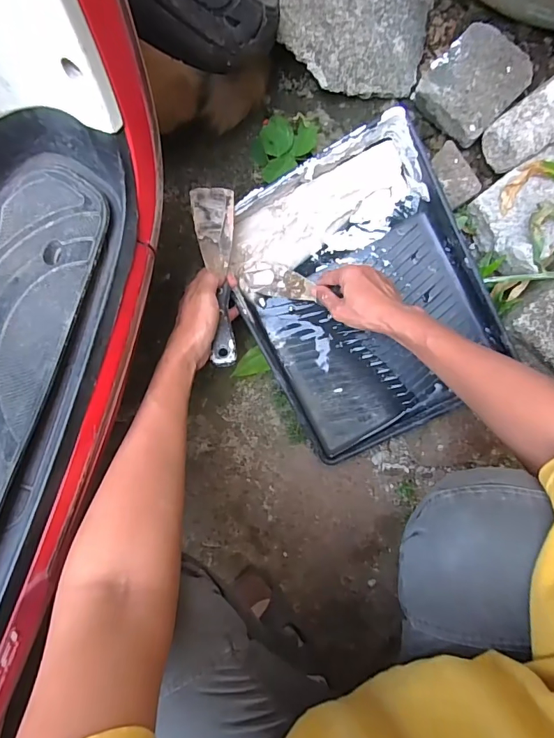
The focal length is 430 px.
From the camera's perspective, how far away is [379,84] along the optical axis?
1.864 ft

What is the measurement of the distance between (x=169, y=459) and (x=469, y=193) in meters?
0.499

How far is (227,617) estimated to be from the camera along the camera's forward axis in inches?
14.28

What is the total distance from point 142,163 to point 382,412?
427 millimetres

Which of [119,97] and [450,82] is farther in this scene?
[450,82]

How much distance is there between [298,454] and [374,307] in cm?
26.0

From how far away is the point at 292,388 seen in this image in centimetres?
57.5

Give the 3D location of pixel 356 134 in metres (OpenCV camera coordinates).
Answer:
(0.091, -0.269, 0.491)

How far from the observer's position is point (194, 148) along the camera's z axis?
58.8 cm

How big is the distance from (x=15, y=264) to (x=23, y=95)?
11.2 centimetres

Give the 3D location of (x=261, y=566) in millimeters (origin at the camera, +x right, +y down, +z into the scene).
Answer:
(-23, 287, 624)

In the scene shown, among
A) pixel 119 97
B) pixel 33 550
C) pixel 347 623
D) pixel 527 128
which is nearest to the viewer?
pixel 119 97

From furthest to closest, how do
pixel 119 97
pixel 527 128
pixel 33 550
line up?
pixel 527 128, pixel 33 550, pixel 119 97

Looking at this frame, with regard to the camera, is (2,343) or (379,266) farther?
(379,266)

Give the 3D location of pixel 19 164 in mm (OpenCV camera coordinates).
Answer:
(-187, -148, 310)

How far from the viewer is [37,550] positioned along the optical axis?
1.003 feet

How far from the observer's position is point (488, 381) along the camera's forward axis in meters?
0.367

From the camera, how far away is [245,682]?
0.345 meters

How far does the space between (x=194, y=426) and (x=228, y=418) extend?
5.2 cm

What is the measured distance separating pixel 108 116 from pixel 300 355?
382 millimetres

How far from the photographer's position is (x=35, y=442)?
301mm

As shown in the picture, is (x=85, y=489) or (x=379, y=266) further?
(x=379, y=266)

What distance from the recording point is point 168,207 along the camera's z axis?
592 mm
